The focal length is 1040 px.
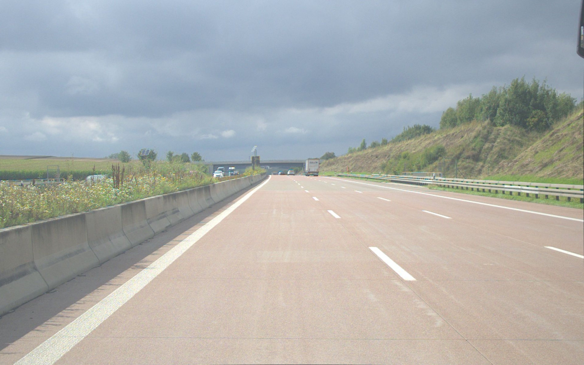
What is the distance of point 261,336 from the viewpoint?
372 inches

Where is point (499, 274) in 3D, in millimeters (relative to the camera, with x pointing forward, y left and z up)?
(15376, -3090, -1406)

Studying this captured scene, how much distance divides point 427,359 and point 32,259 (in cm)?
560

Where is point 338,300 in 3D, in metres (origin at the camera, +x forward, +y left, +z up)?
(12.08, -0.56, -1.40)

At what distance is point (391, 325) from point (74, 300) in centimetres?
380

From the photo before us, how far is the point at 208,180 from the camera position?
39.0m

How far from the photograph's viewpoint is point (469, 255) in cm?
1881

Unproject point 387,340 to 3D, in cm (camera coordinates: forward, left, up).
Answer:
(933, -87, -144)

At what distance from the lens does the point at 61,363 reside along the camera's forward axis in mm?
8174

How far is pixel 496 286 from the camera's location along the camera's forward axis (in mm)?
13705

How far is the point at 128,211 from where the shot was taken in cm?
1942

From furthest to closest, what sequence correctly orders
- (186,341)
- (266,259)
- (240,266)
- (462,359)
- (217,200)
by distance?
(217,200)
(266,259)
(240,266)
(186,341)
(462,359)

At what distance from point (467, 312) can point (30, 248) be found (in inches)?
199

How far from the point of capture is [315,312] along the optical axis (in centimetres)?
1116

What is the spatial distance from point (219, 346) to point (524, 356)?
8.40ft

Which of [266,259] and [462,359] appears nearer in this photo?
[462,359]

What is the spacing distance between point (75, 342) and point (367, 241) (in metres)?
13.3

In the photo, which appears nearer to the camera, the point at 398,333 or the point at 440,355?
the point at 440,355

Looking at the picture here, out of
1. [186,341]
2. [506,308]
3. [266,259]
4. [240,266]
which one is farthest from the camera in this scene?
[266,259]

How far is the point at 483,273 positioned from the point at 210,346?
7407 millimetres

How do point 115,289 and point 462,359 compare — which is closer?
point 462,359

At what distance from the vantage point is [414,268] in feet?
52.8

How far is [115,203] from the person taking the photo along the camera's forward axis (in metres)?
19.2
